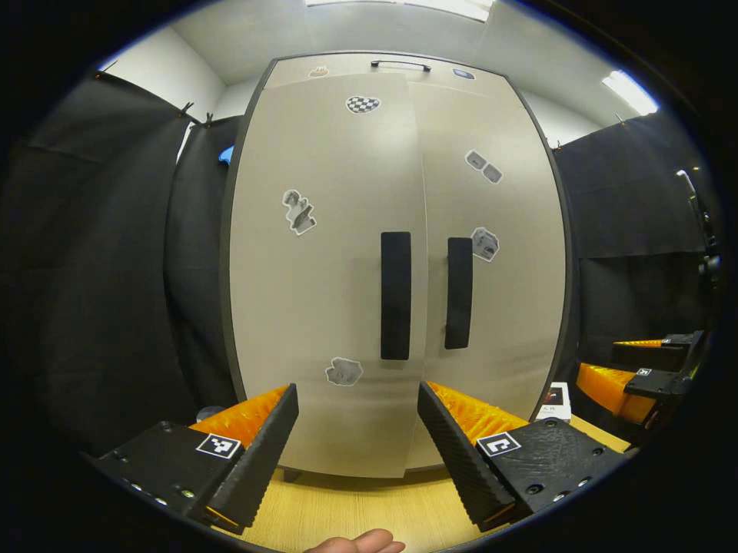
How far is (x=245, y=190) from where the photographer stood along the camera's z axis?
20.4 cm

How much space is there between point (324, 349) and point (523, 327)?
0.199m

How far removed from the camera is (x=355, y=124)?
7.77 inches

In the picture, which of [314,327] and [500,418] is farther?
[314,327]

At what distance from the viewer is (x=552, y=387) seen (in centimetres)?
35.6

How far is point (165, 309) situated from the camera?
0.617 meters

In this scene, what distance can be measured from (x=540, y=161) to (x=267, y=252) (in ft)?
1.039

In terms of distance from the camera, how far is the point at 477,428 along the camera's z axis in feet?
0.272

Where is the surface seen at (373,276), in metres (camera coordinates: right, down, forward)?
(0.004, 0.000, 0.205)

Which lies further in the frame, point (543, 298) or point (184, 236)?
point (184, 236)

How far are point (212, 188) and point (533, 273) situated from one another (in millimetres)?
955

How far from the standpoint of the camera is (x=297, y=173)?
202 mm

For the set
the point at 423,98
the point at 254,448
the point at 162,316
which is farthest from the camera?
the point at 162,316

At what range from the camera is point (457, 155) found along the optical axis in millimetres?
200

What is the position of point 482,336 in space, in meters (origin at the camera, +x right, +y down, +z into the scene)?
(0.108, 0.064, 0.209)

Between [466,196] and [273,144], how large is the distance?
0.196m

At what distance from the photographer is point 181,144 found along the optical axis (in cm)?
62.1

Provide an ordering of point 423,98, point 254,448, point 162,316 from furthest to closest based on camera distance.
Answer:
point 162,316 → point 423,98 → point 254,448

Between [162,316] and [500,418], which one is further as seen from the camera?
[162,316]

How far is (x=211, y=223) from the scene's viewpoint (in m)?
0.709

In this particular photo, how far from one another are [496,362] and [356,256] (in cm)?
18.3

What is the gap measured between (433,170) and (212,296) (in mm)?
800

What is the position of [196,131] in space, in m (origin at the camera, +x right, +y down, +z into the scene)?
(-0.705, -0.689, 0.649)
